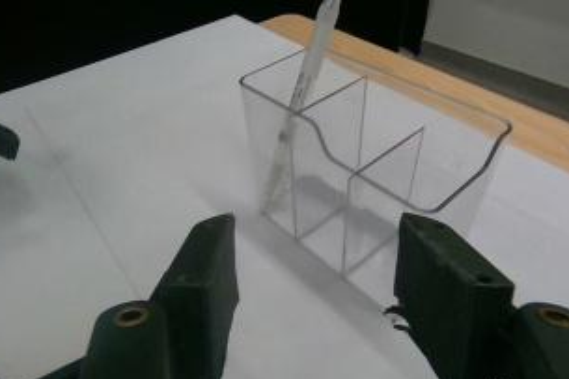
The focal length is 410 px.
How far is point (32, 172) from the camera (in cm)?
34.3
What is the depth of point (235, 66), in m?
0.455
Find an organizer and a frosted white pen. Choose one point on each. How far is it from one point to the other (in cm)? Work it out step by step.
Organizer: pixel (362, 118), depth ≈ 24.0 cm
Frosted white pen: pixel (312, 55), depth ≈ 23.6 cm
Gap in the image plane ≈ 4.7 cm
Depth gap = 24.0 − 23.6 = 0.4 cm
Distance = √(gap in the image plane² + depth gap²) = √(4.7² + 0.4²) = 4.7 cm
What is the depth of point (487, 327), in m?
0.071
